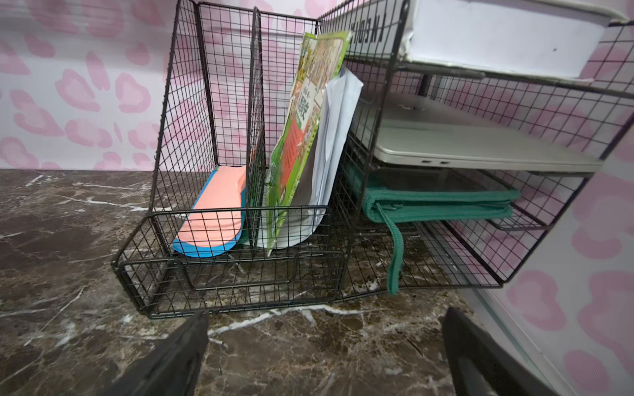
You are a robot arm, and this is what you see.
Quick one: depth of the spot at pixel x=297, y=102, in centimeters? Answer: About 32.0 cm.
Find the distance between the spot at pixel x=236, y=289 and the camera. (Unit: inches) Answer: About 9.5 in.
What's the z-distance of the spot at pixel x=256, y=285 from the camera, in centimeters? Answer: About 25.4 cm.
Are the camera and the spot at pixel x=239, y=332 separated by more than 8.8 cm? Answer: Yes.
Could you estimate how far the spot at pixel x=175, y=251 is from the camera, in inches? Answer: About 10.7 in.
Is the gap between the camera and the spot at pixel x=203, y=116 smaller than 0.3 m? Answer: No.
